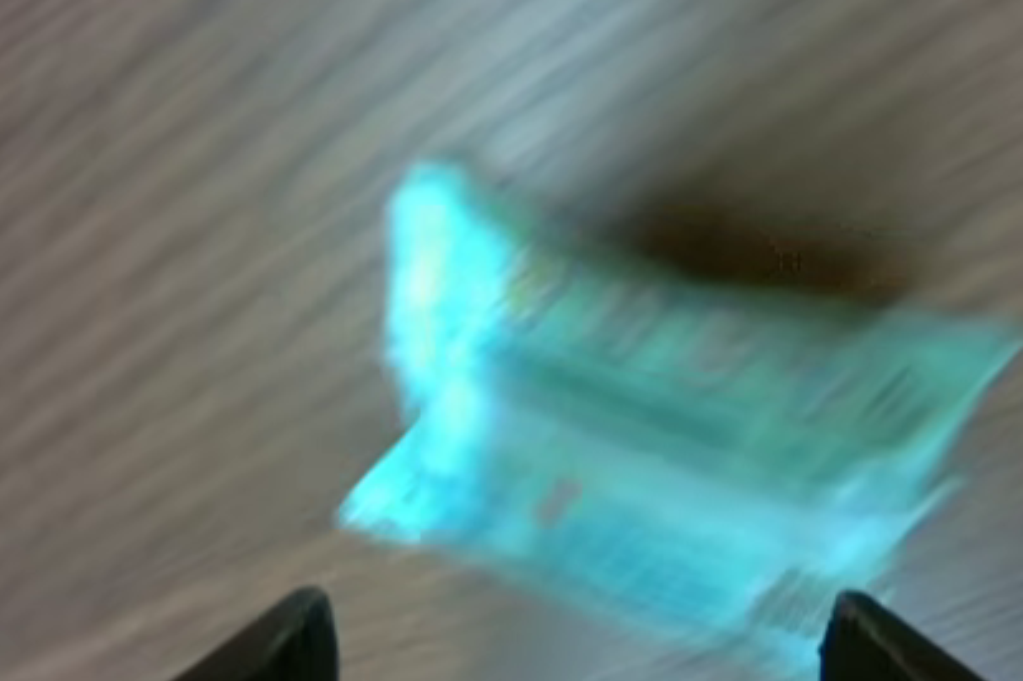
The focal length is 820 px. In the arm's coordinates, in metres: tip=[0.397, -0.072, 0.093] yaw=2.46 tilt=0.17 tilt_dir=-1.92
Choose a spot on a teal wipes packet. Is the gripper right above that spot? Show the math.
Teal wipes packet: at (669, 451)
Where the gripper would land: (598, 395)
Offset right in the picture ≈ 0.015 m
Offset up in the picture ≈ -0.011 m
Picture right, in the arm's axes = (cos(yaw), sin(yaw)) = (cos(2.46), sin(2.46)) = (-0.777, 0.630)
Picture up, in the arm's axes = (-sin(yaw), cos(yaw)) = (-0.630, -0.777)
Move = offset right × picture right + offset up × picture up = 0.015 × (-0.777, 0.630) + (-0.011) × (-0.630, -0.777) = (-0.005, 0.018) m
Goal = tip + move = (0.397, -0.072) + (-0.005, 0.018) = (0.392, -0.054) m
Length of the move = √((-0.005)² + 0.018²) = 0.019 m
Lined up (within 0.02 m)? 0.019 < 0.02, so yes
